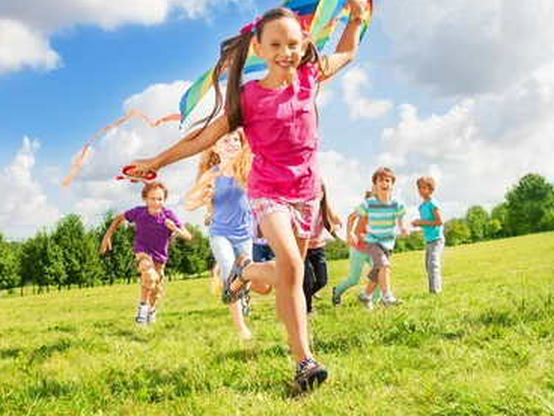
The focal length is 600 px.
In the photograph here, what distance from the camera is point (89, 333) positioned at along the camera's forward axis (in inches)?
385

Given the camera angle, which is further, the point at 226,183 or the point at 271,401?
the point at 226,183

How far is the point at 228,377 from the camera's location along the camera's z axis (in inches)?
183

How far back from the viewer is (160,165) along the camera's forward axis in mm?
4634

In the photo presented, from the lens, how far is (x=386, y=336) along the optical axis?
5.81m

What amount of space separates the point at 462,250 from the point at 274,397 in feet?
182

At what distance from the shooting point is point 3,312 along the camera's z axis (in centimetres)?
2214

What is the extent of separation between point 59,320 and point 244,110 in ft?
38.6

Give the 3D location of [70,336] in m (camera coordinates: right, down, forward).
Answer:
(-3.09, 1.92, 9.54)

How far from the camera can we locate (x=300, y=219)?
4910 millimetres

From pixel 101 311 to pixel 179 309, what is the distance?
3.59 m

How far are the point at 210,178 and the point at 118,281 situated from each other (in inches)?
2881

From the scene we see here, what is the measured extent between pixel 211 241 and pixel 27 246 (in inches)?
2474

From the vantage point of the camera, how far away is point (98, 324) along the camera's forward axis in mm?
11926

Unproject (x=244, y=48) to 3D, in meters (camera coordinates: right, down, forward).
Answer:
(-0.26, -1.32, 4.96)

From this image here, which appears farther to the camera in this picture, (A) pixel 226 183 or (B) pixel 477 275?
(B) pixel 477 275

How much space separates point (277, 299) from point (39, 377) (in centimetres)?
223

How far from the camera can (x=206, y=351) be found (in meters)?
6.12

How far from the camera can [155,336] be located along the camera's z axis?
28.0 feet

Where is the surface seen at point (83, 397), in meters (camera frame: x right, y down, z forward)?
(-1.31, 1.29, 4.35)

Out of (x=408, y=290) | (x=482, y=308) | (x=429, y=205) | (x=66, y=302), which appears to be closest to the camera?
(x=482, y=308)

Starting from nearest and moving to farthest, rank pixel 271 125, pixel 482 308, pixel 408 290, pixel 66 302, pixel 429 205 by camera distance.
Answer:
pixel 271 125 < pixel 482 308 < pixel 429 205 < pixel 408 290 < pixel 66 302

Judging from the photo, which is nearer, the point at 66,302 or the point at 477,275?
the point at 477,275
